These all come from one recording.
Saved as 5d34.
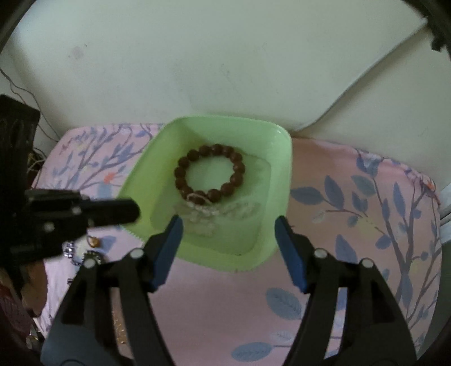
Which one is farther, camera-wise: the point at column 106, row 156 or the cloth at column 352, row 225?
The point at column 106, row 156.

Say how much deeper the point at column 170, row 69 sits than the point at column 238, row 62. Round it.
0.03 m.

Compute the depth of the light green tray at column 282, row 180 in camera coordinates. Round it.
0.17 m.

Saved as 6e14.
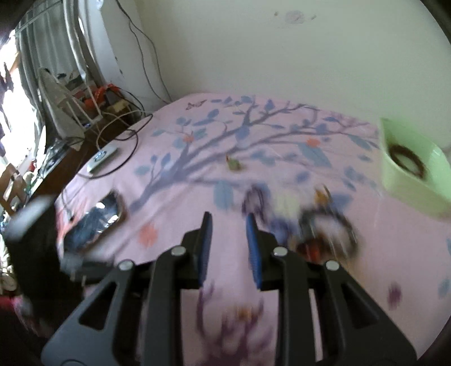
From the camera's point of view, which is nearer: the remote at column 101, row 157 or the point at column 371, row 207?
The point at column 371, row 207.

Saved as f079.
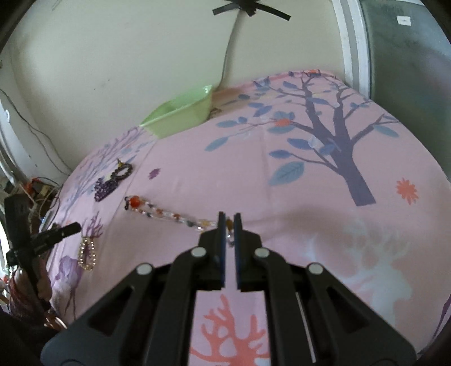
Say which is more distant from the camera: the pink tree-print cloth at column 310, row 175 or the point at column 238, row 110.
The point at column 238, row 110.

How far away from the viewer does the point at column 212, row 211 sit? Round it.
0.18 m.

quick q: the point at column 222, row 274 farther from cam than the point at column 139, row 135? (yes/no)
No.

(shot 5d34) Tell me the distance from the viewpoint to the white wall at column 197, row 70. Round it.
0.18 m.

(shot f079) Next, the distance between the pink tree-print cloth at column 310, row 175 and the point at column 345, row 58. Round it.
0.45 m.

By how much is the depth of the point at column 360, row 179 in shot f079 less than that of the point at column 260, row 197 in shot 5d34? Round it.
0.06 m.

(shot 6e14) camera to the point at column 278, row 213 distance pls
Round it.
0.19 m.

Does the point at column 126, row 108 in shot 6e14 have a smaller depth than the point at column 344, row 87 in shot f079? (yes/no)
No.

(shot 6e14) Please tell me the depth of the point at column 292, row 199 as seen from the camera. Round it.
0.20 m.

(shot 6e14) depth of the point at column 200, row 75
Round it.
0.48 m.

